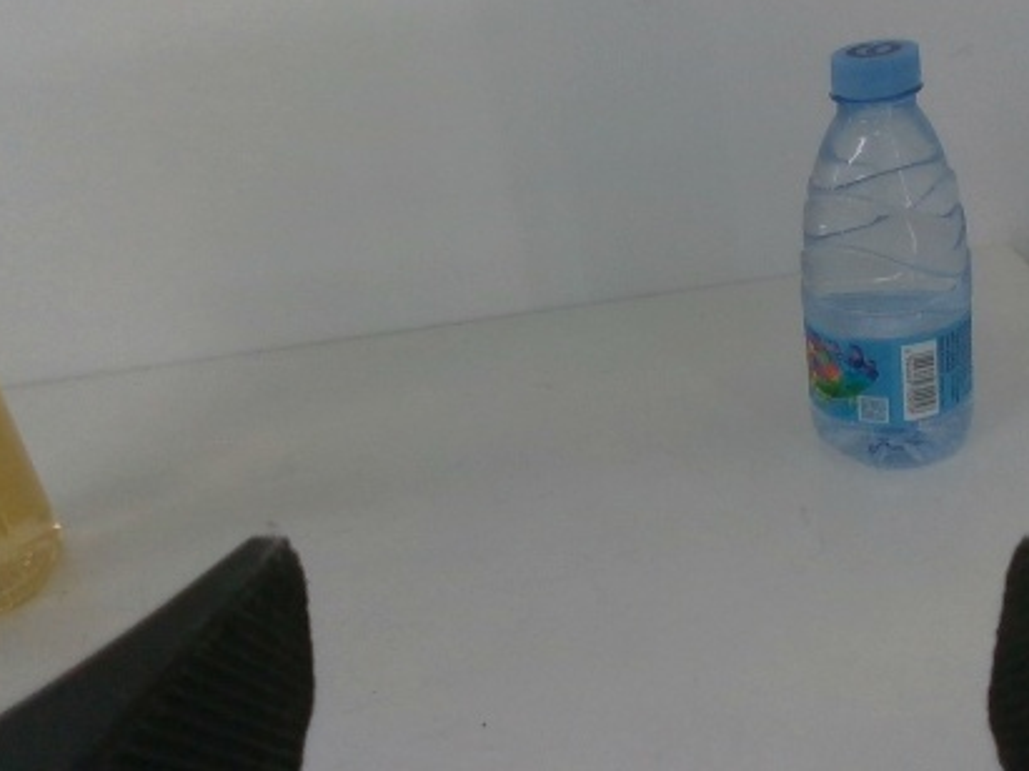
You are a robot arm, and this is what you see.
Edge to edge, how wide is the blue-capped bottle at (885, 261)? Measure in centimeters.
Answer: roughly 6.0 cm
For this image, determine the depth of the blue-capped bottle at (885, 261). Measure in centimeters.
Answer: roughly 41.3 cm
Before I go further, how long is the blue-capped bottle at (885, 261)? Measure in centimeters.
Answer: roughly 16.4 cm
